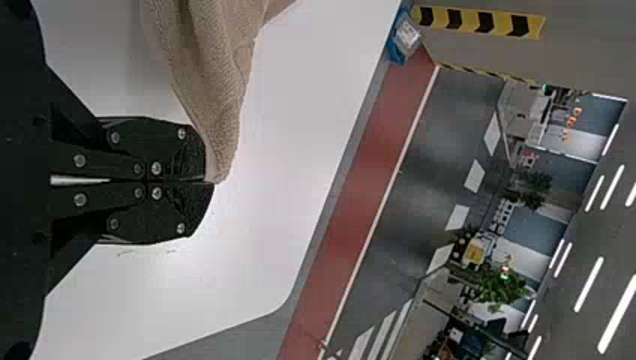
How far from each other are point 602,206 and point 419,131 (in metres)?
8.581

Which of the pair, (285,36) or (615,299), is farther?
(615,299)

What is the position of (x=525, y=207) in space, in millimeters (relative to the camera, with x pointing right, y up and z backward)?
(8313, -1196, -13255)

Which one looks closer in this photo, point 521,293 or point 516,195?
point 521,293

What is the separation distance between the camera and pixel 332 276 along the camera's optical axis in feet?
9.169

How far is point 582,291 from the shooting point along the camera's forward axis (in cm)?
694.3

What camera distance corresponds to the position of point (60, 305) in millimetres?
274

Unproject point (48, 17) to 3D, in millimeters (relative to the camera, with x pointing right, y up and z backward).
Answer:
(-174, 102, -205)

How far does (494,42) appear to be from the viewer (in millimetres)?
2065

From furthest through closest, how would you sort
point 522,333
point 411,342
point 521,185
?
point 521,185
point 411,342
point 522,333

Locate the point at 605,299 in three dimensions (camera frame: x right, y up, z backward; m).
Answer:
(4.859, -2.078, -5.563)

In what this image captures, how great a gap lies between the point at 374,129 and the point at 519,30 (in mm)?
1058

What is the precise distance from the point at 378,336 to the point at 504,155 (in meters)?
7.176

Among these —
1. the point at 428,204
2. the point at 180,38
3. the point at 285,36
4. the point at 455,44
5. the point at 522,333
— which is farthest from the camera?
the point at 522,333

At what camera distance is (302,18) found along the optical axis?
0.377 meters

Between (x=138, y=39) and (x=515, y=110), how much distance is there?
23.155 ft

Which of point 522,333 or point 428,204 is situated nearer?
point 428,204

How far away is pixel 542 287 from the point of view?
11737 mm

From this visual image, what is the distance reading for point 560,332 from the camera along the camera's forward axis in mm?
7191

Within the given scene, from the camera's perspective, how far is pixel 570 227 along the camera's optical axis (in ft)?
38.178

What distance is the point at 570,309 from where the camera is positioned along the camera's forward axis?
7.168 metres

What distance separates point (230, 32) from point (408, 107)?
106.27 inches

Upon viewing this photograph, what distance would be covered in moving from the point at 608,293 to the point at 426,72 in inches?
222.17
